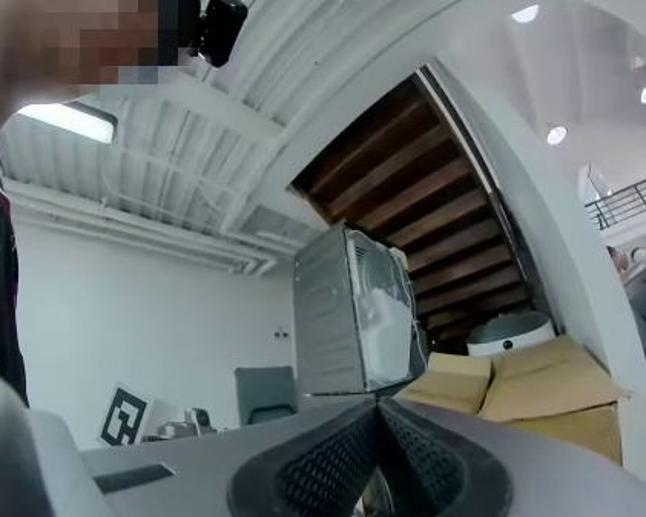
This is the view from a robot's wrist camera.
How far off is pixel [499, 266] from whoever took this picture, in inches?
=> Maybe 64.3 in.
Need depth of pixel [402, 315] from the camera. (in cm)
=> Pixel [402, 315] sits about 111.1 cm away.
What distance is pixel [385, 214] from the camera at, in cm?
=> Its depth is about 184.3 cm.
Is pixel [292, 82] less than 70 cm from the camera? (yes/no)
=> No
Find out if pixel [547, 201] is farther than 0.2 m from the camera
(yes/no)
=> Yes
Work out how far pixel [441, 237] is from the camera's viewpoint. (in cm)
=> Maybe 181.6 cm.
